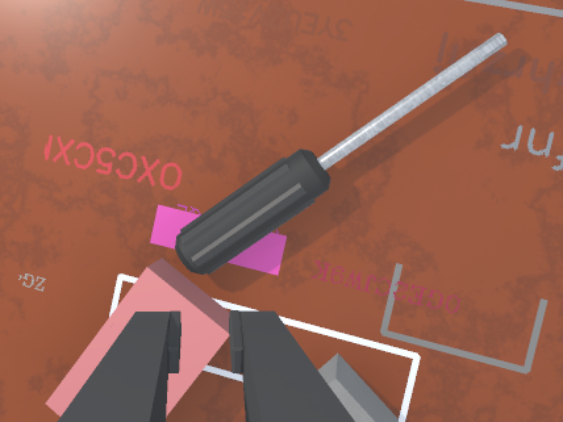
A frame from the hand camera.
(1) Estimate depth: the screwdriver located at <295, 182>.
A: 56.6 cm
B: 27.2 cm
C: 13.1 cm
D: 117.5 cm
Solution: B
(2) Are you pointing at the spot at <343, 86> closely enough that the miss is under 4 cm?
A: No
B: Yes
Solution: A
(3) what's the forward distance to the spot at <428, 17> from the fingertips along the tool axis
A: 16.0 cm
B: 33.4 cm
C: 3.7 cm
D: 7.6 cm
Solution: A
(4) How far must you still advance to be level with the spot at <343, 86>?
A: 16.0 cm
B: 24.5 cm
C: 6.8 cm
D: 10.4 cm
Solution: A
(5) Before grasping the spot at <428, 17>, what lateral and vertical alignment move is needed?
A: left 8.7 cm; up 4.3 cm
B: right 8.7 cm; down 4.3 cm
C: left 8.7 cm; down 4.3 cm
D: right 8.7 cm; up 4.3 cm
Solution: D
